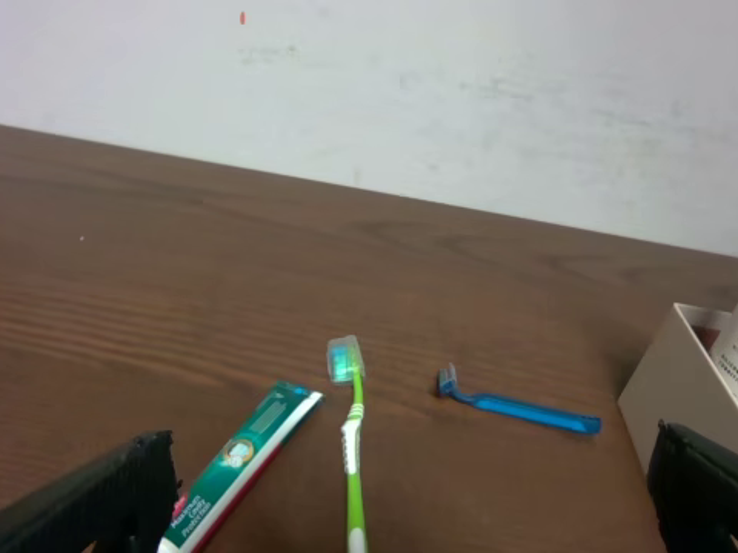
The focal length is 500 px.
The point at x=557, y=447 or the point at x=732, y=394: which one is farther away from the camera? The point at x=557, y=447
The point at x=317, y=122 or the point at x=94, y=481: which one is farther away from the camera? The point at x=317, y=122
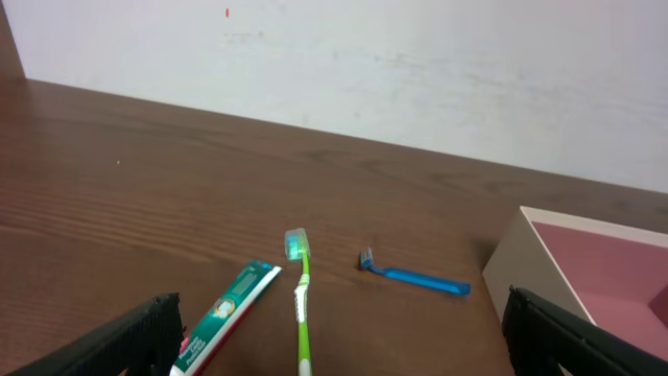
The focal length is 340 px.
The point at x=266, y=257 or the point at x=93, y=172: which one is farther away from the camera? The point at x=93, y=172
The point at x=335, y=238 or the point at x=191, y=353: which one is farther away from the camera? The point at x=335, y=238
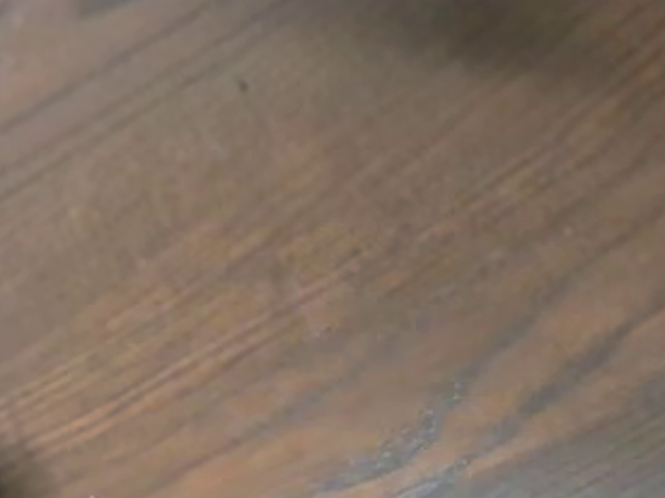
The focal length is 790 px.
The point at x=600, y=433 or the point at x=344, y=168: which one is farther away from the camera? The point at x=344, y=168
